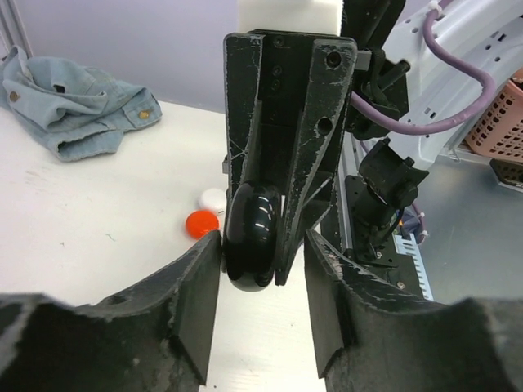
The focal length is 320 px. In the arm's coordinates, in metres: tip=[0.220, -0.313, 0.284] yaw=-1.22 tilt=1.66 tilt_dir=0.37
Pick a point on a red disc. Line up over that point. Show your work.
Red disc: at (202, 220)
Spot straight below the gripper: (261, 236)
Gap right in the picture ≈ -0.056 m
Gap up in the picture ≈ 0.212 m
Picture right, in the arm's axes = (cos(yaw), sin(yaw)) = (cos(-1.22), sin(-1.22)) = (0.344, -0.939)
Picture up, in the arm's axes = (-sin(yaw), cos(yaw)) = (0.939, 0.344)
Move = gap right × picture right + gap up × picture up = -0.056 × (0.344, -0.939) + 0.212 × (0.939, 0.344) = (0.180, 0.126) m
Target = tip + move = (0.220, -0.313) + (0.180, 0.126) = (0.400, -0.187) m
Distance to move = √(0.180² + 0.126²) = 0.220 m
Lined up before the move (within 0.02 m)? 0.220 ≥ 0.02, so no
